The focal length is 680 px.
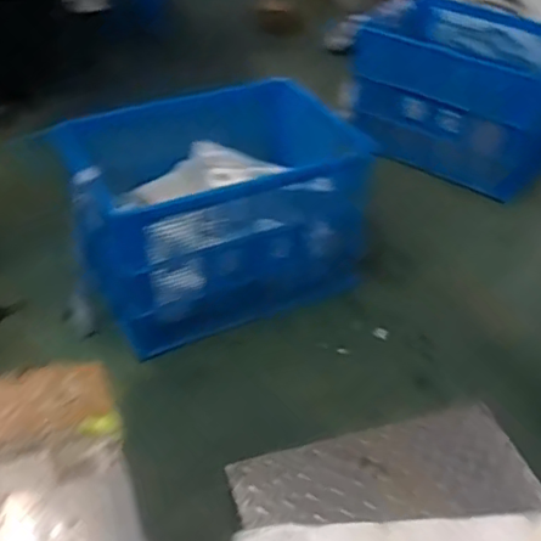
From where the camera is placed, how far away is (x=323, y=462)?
3.720 feet

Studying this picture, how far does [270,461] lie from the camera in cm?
113.8

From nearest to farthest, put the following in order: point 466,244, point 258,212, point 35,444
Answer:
point 35,444 < point 258,212 < point 466,244

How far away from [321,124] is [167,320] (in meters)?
0.83

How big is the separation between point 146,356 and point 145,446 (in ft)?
1.14

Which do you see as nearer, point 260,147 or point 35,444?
point 35,444

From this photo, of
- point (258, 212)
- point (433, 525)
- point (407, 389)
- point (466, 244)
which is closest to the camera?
point (433, 525)

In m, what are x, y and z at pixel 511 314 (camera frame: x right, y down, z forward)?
(0.802, 0.147, 2.244)

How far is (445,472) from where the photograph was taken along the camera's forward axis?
43.08 inches

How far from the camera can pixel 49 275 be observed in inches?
88.47

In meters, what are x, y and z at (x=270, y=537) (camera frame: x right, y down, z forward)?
(0.000, 0.215, 0.533)

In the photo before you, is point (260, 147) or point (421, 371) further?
point (260, 147)

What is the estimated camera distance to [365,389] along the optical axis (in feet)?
6.08

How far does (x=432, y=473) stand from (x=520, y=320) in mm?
1298

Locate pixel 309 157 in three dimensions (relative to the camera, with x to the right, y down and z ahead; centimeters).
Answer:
(13.3, -37.4, 233.4)

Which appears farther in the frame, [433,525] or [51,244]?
[51,244]

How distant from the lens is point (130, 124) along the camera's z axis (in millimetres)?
2313

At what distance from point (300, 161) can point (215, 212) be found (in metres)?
0.51

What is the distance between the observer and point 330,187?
2160 millimetres

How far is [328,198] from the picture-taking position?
2175mm

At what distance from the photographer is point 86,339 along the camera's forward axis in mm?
1999

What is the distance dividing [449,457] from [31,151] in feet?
5.36

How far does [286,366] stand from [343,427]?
0.25 m
